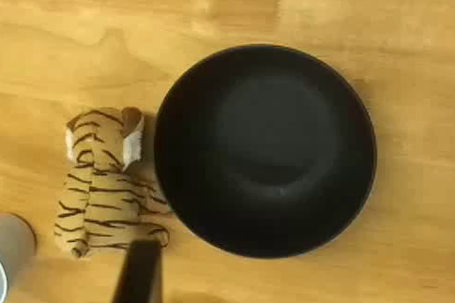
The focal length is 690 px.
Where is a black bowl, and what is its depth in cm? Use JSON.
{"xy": [265, 135], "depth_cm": 58.1}
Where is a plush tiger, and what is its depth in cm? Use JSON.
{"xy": [111, 201], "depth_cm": 55.3}
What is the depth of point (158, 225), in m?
0.620
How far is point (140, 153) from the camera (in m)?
0.566
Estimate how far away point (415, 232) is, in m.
0.588
